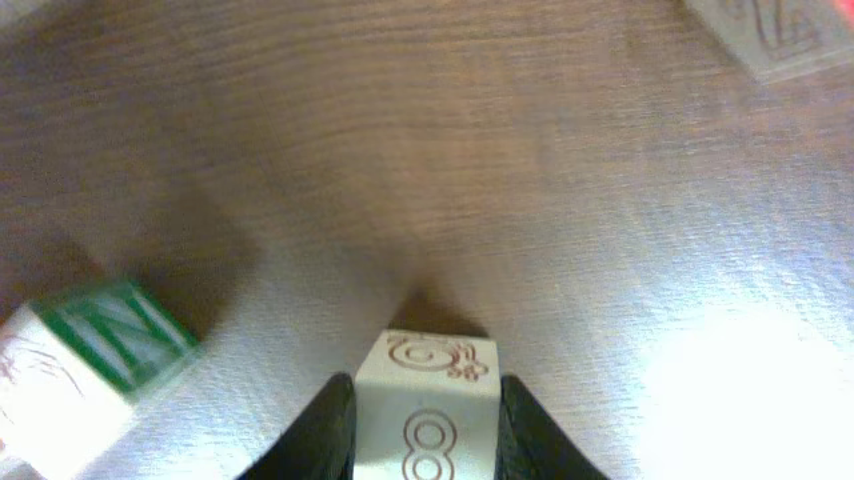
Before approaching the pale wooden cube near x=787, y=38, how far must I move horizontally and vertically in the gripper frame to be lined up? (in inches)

The gripper should go 3.3 in to the right and 2.8 in up.

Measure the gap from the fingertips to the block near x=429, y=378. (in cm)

The gap is 1.3 cm.

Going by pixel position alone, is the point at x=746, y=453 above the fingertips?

No.

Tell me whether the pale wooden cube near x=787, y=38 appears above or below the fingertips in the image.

The pale wooden cube near x=787, y=38 appears above the fingertips in the image.

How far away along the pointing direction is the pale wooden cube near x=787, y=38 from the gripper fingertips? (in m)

About 0.038 m along the axis.

